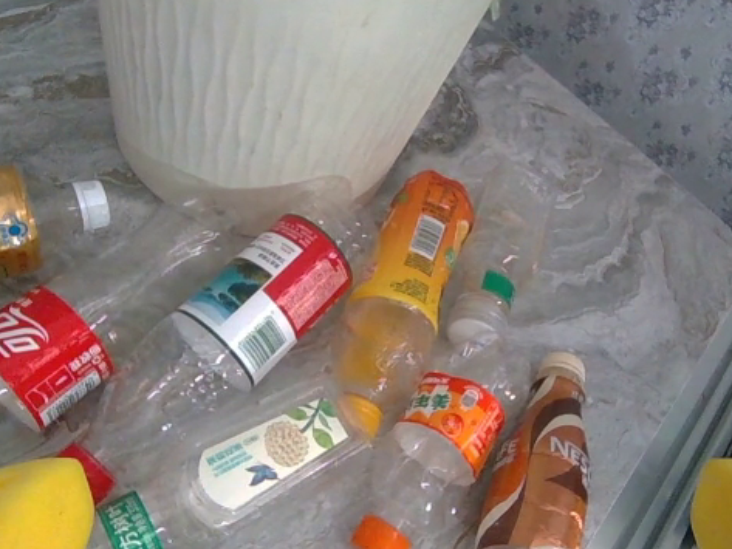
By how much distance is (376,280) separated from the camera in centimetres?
38.9

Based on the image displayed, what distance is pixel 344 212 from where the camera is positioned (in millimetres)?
382

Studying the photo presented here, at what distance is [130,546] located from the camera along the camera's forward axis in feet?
0.910

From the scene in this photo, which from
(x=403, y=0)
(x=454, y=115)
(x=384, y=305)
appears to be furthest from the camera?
(x=454, y=115)

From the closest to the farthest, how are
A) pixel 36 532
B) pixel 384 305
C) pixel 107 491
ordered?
pixel 36 532 < pixel 107 491 < pixel 384 305

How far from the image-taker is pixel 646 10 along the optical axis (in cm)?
65.8

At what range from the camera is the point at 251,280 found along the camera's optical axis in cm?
34.4

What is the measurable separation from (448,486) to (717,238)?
44.9 centimetres

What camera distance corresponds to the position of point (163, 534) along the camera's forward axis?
285mm

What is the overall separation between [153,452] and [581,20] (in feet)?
2.196

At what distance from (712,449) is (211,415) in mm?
387

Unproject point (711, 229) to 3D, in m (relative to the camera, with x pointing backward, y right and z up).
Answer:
(-0.621, 0.361, 0.047)

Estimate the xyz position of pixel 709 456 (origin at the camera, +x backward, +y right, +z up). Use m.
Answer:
(-0.463, 0.267, -0.142)

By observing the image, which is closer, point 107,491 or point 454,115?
point 107,491

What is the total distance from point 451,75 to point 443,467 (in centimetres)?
43.3

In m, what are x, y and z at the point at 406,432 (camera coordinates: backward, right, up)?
(-0.354, 0.023, -0.092)

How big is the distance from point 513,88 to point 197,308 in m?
0.460

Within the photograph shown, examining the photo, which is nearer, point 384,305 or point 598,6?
point 384,305

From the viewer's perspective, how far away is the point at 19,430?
33.0 centimetres

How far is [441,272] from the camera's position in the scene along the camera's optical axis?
410 millimetres

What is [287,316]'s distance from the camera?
348 mm

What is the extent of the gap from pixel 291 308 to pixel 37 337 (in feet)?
0.423

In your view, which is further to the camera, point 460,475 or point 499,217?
point 499,217
